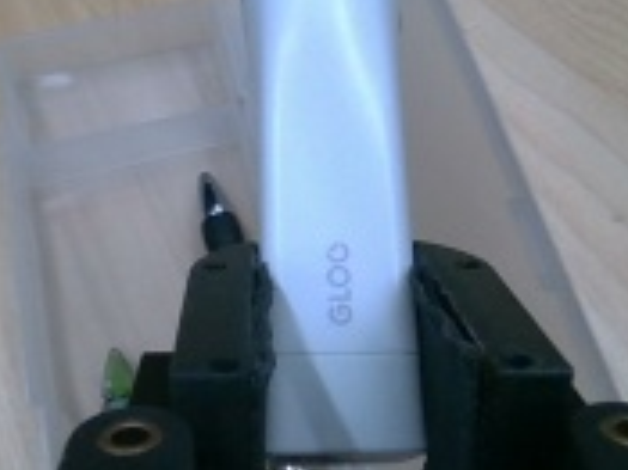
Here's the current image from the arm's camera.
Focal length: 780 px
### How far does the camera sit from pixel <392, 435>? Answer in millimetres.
89 millimetres

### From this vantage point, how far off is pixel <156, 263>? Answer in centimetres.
22.6 centimetres

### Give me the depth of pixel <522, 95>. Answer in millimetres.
254 millimetres

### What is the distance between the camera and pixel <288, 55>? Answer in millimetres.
105 millimetres

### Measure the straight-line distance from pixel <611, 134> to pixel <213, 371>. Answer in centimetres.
20.9 centimetres

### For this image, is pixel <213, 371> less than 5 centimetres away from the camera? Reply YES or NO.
NO

